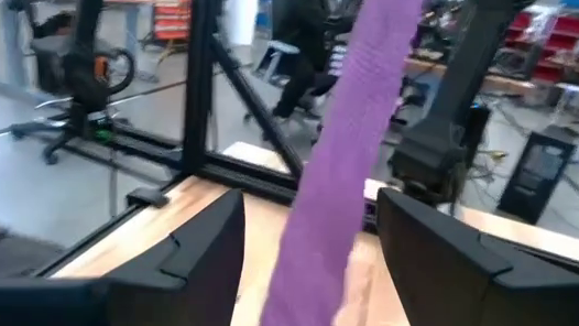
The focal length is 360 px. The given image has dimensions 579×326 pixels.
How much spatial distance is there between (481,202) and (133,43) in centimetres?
332.5

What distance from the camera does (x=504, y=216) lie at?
7.446ft

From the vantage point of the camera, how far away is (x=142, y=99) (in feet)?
9.774

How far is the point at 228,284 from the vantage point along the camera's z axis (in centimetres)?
8.9

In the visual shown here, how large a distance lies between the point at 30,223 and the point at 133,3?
7.968 feet

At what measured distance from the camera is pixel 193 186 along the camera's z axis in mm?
569

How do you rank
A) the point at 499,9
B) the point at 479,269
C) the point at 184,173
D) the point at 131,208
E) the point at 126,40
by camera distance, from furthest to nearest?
the point at 126,40 > the point at 184,173 > the point at 131,208 > the point at 499,9 > the point at 479,269

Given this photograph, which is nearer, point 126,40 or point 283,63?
point 283,63

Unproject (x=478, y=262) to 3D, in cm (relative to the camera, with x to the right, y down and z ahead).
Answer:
(3.3, 1.7, 6.4)

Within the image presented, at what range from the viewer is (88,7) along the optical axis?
58.9 centimetres

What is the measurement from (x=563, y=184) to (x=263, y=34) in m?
4.353

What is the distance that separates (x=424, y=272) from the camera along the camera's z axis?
0.081 m

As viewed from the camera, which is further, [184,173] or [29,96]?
[29,96]

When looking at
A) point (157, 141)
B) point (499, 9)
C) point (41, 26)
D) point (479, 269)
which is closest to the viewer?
point (479, 269)

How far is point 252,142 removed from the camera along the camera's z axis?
2561 millimetres

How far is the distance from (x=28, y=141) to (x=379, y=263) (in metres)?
2.263

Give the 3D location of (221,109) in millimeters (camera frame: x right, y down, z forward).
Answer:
(-596, -470, 3084)

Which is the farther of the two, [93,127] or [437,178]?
[93,127]

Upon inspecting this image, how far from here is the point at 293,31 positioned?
2355 mm

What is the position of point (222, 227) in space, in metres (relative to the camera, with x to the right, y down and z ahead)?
(-0.015, 0.015, 0.081)

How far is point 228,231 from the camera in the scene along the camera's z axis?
0.086m

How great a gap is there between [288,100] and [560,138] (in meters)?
1.665

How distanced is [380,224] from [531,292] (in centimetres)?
5.1
